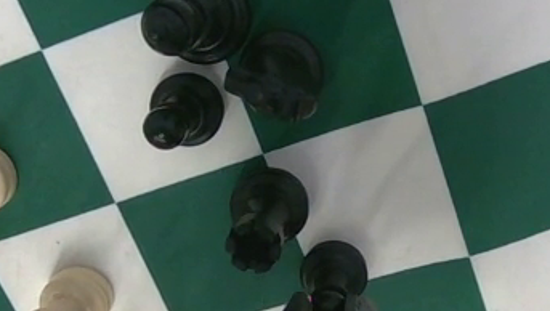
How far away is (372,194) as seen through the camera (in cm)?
15.6

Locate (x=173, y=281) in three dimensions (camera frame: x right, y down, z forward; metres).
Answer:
(-0.024, 0.031, 0.169)

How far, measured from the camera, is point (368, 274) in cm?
16.2

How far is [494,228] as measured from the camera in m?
0.154

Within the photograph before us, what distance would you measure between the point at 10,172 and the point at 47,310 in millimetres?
33

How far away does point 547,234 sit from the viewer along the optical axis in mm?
153

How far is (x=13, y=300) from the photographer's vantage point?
17.6 centimetres

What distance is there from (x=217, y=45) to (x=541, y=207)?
0.260ft

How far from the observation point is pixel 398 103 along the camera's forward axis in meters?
0.149

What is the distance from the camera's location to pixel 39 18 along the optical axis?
155mm

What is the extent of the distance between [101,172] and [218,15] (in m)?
0.049

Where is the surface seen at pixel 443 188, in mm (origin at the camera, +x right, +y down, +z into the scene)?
(38, 7, 153)

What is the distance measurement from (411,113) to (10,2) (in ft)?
0.289

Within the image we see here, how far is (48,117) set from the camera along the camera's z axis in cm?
16.1

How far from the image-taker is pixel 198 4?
127 mm

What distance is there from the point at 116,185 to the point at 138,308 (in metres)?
0.032

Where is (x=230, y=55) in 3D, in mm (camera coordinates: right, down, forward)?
(-9, -20, 147)

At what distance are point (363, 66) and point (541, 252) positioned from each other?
5.9cm
